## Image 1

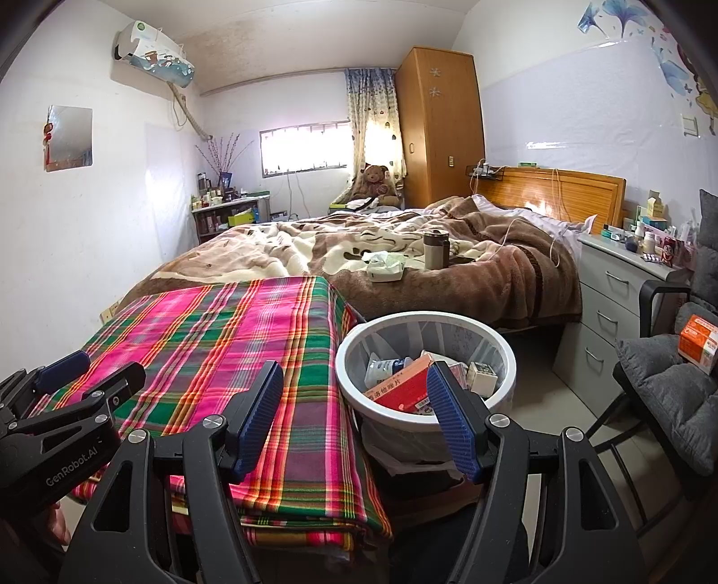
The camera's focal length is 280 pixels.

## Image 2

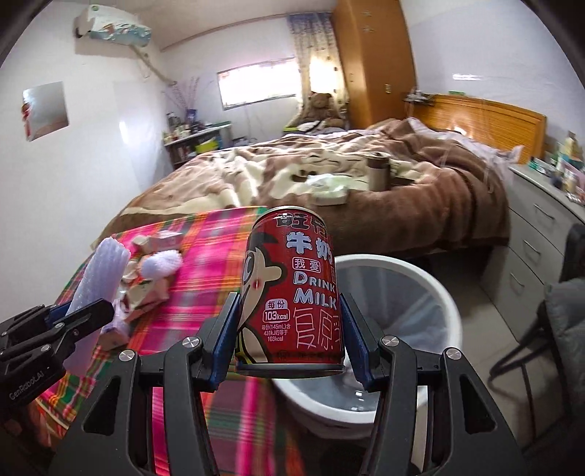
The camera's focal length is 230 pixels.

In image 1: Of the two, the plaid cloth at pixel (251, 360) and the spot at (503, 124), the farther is the spot at (503, 124).
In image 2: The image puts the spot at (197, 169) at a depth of 1230 millimetres.
